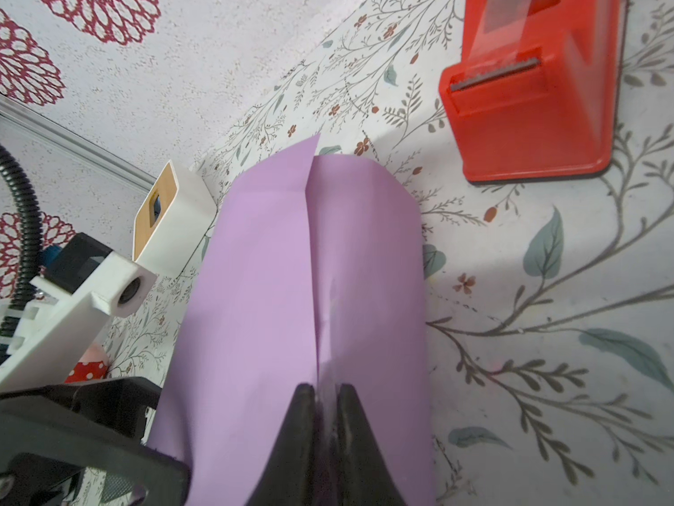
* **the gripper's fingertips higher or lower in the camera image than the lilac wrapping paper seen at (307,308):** Lower
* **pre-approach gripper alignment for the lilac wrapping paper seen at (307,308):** Left by 0.008 m, up by 0.014 m
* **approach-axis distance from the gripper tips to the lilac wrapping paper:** 0.026 m
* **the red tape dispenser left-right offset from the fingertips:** Right by 0.075 m
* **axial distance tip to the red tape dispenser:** 0.060 m
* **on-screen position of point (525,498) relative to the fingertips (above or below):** Below
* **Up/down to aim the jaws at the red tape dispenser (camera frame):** Up
